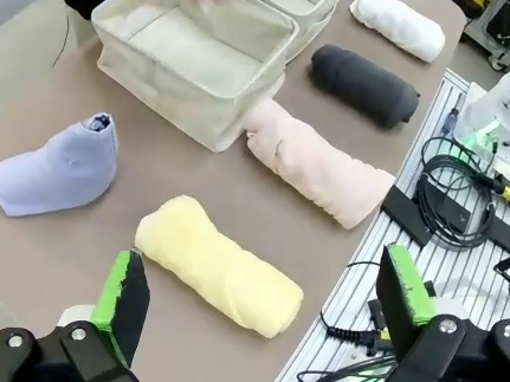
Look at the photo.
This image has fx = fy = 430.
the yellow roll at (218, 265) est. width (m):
0.085
